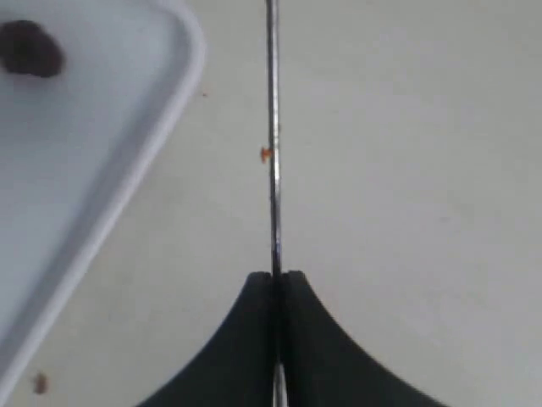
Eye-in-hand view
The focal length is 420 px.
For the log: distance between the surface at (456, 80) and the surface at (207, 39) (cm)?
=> 12.7 cm
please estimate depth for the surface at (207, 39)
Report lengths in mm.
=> 215 mm
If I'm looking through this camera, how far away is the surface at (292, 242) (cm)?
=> 20.2 cm
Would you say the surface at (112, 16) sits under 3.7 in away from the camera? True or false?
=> false
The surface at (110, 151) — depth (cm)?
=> 20.9 cm
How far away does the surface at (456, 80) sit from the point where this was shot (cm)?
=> 20.8 cm
